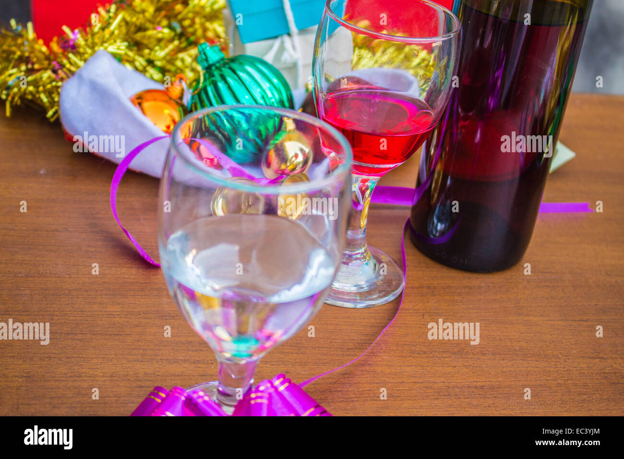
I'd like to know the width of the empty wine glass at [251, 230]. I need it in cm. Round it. Somewhere near 8 cm.
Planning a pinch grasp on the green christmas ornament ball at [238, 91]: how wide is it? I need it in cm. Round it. It's about 7 cm across.
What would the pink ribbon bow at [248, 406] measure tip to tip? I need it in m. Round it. Around 0.08 m long.
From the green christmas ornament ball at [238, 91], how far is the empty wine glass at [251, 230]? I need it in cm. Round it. Estimated: 24 cm.
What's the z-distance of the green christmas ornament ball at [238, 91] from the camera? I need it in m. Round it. The depth is 0.60 m.
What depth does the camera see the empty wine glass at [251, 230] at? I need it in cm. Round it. I'd estimate 38 cm.
